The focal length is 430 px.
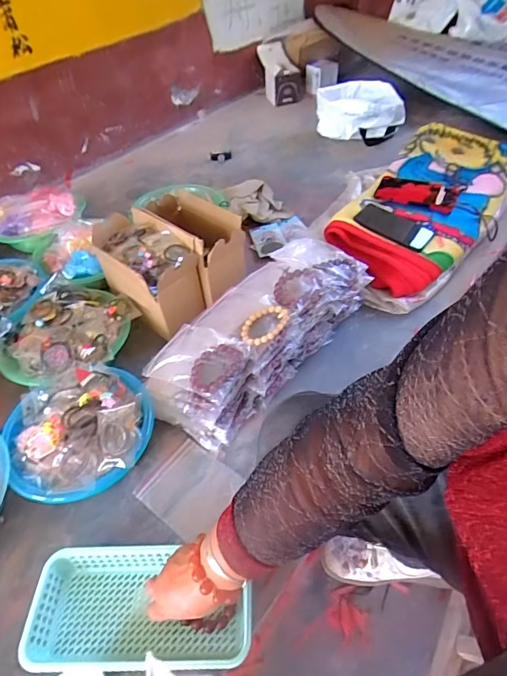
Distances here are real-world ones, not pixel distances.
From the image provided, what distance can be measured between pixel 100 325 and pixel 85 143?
0.886m

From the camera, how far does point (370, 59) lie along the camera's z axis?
1.701 m

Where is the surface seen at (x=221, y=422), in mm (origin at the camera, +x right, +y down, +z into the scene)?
(-50, 135, 680)

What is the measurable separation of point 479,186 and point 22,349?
1.063 m

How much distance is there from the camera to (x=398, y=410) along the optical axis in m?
0.303

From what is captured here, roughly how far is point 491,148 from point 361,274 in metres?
0.574

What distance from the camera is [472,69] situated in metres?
1.536

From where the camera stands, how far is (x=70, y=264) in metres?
0.930

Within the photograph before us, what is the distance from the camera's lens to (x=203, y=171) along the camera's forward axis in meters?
1.386

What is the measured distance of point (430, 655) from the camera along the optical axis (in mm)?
633

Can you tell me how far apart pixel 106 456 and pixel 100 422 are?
2.24 inches

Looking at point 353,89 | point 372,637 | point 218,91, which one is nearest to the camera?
point 372,637

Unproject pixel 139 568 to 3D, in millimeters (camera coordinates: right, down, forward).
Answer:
(-156, 314, 578)

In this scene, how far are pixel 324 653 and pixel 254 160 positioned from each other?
1.263 metres

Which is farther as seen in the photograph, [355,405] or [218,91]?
[218,91]

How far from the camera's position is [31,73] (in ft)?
3.894

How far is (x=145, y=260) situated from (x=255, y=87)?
1.414 m

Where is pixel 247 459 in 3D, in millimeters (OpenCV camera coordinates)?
(-9, 196, 682)

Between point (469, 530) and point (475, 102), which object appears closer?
point (469, 530)

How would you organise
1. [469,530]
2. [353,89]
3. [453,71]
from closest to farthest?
[469,530], [353,89], [453,71]

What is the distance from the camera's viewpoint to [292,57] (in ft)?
5.865

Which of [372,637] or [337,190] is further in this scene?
[337,190]

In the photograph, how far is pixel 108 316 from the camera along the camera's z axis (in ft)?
2.689
